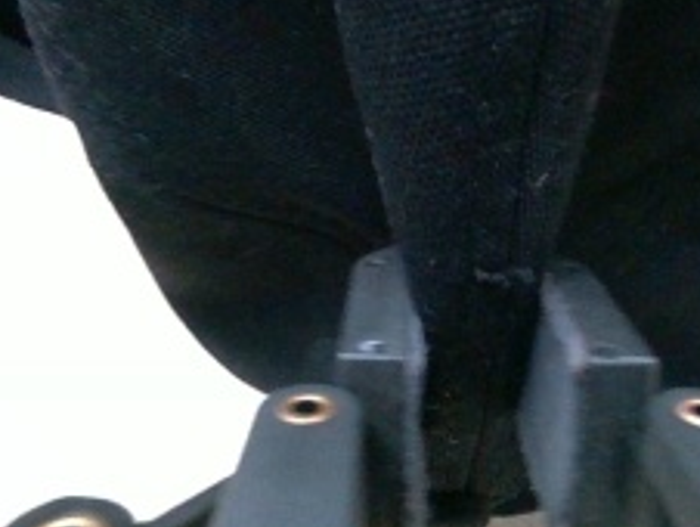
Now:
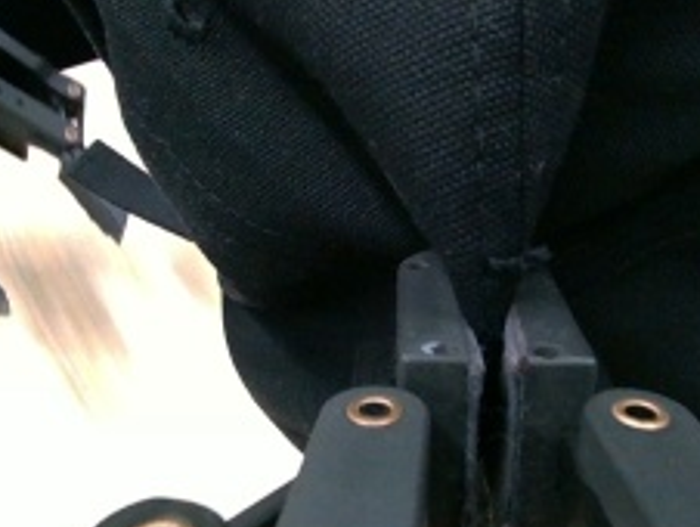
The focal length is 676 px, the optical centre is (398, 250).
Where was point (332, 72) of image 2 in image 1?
moved
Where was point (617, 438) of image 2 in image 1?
on the gripper
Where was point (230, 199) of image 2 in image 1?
moved
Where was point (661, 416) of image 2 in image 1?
on the gripper
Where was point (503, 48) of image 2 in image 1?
moved
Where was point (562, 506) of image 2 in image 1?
on the gripper
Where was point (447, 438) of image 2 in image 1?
on the gripper
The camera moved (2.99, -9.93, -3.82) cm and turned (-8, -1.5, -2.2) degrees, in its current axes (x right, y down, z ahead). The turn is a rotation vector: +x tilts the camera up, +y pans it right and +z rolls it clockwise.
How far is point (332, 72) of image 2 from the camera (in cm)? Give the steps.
Same point in image 1: it moved, so can't triangulate
Estimated depth: about 8.6 cm
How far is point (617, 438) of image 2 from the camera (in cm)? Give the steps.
Same point in image 1: it moves with the camera, so can't triangulate
Estimated depth: about 6.6 cm
